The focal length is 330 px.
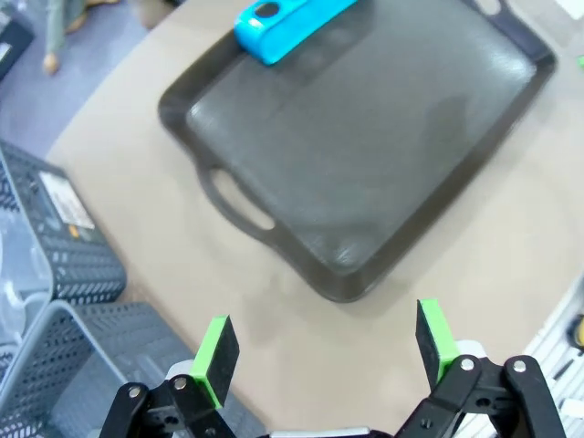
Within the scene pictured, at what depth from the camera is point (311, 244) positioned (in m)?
0.310

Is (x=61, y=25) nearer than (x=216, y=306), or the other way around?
(x=216, y=306)

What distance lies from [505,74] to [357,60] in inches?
6.96

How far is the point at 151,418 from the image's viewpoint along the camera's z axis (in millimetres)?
85

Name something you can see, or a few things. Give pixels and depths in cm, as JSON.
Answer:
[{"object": "tray", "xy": [365, 164], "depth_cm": 30.9}, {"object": "rack", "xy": [287, 16], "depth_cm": 27.6}]

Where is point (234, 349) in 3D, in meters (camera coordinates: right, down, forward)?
(-0.025, 0.054, 0.135)

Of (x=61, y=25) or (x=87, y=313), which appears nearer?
(x=87, y=313)

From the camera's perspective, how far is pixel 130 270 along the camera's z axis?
1.096 feet

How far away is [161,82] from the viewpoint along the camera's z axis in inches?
13.83

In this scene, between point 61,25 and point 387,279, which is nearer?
point 387,279

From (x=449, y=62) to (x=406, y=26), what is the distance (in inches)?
2.54

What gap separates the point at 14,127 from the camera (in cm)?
153.1

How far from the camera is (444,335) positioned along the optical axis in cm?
10.7

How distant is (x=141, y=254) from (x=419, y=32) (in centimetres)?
39.6

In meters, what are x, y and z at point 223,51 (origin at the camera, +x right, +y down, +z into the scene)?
(-0.076, -0.186, 0.318)

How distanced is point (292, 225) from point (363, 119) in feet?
0.414

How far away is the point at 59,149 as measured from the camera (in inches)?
14.43

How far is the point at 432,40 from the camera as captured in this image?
309 millimetres
